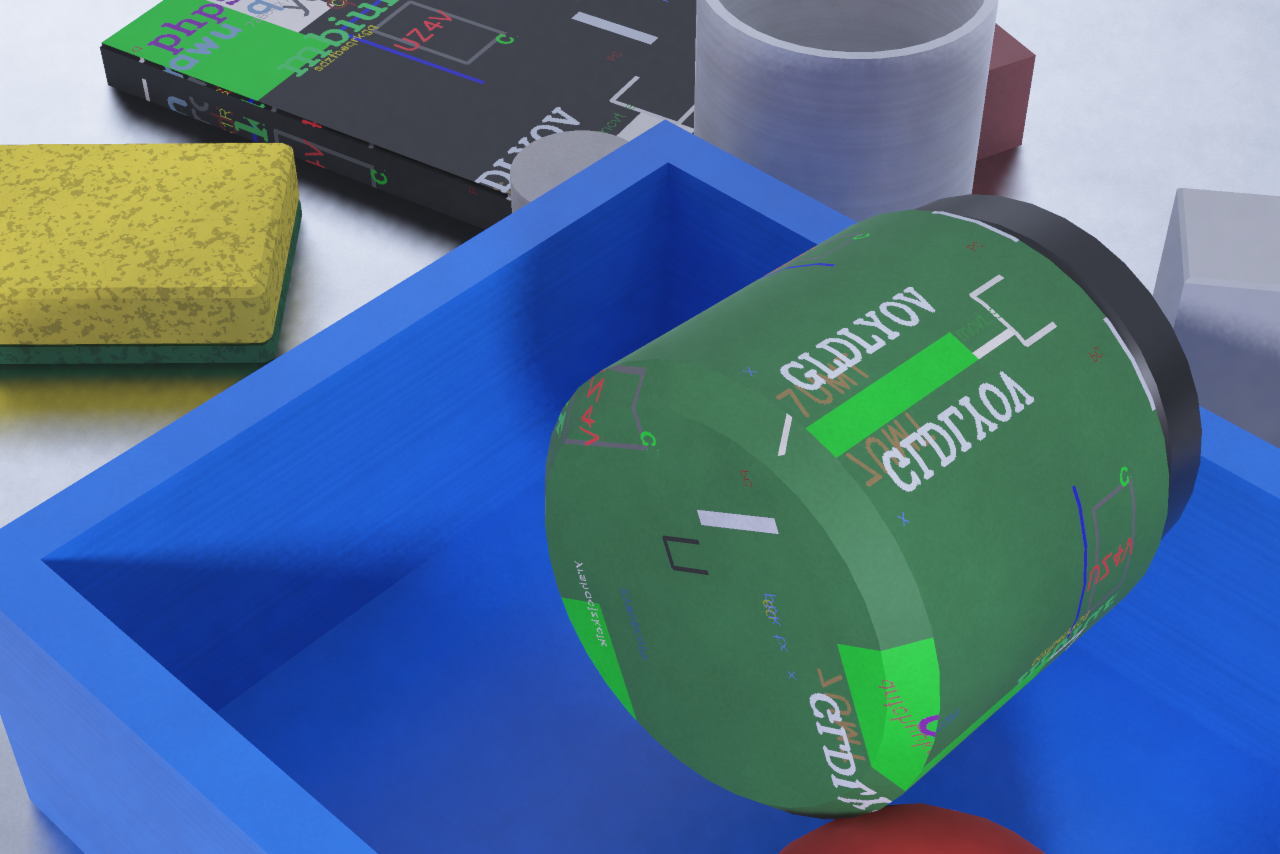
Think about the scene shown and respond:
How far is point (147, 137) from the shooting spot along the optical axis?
608mm

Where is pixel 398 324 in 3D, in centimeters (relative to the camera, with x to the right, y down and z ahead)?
(-5.2, -2.2, 42.8)

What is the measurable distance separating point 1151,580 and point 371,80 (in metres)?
0.29

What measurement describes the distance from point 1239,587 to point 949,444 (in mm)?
118

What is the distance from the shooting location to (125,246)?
528 mm

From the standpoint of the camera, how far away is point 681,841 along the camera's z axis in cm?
41.8

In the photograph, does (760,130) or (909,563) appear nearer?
(909,563)

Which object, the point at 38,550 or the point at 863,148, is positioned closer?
the point at 38,550

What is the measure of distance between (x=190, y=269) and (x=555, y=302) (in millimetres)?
113

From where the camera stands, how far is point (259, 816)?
0.34m

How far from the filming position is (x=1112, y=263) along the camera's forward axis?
14.44 inches

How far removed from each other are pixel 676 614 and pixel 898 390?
0.188 ft

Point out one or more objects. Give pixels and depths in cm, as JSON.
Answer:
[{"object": "book", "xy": [415, 81], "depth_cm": 60.3}]

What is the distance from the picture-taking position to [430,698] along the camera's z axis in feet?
1.46

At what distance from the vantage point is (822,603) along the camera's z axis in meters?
0.32

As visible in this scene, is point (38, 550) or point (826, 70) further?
point (826, 70)

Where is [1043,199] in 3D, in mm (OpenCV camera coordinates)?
(118, -67, 585)

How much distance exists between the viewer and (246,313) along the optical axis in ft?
1.71
